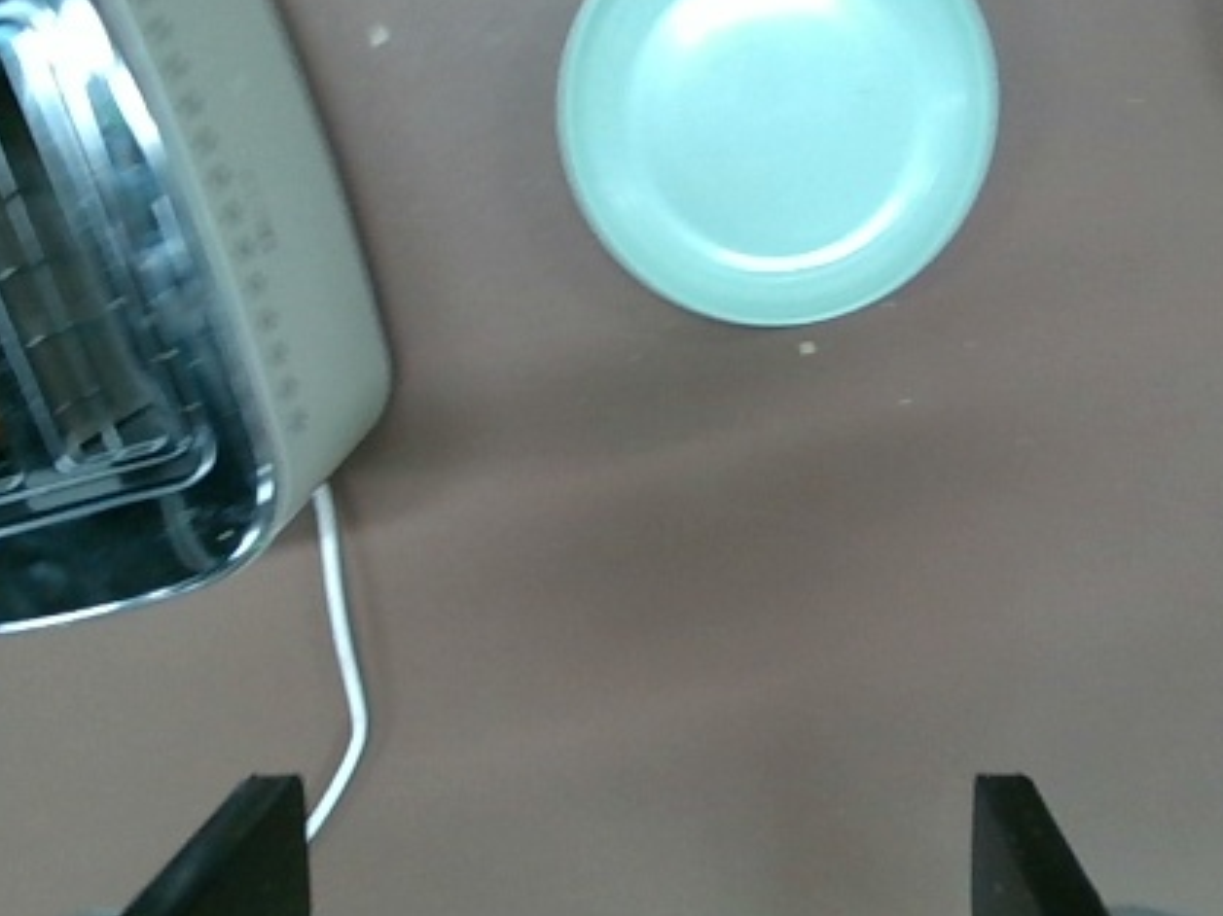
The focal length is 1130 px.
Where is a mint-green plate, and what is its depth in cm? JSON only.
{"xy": [780, 74], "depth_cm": 53.2}
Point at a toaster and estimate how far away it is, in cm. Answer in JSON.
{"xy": [74, 83], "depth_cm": 35.6}
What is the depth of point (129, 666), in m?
0.60
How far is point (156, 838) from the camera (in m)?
0.63
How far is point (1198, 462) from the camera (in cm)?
59.2
